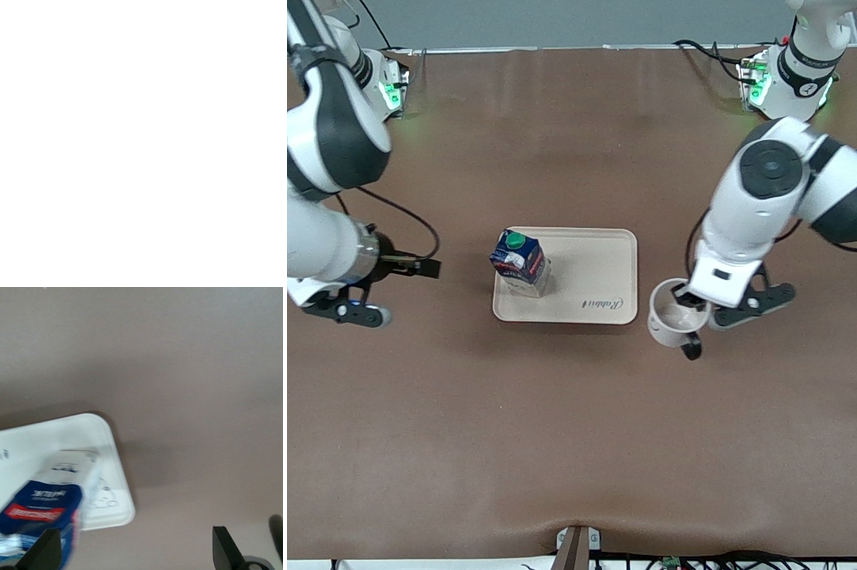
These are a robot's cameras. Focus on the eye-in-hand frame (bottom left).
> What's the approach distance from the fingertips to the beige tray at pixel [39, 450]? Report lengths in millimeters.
267
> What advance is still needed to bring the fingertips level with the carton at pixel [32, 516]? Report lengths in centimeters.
10.0
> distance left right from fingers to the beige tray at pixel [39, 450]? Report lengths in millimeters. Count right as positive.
-177
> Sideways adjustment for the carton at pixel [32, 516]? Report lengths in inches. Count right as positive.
-4.5
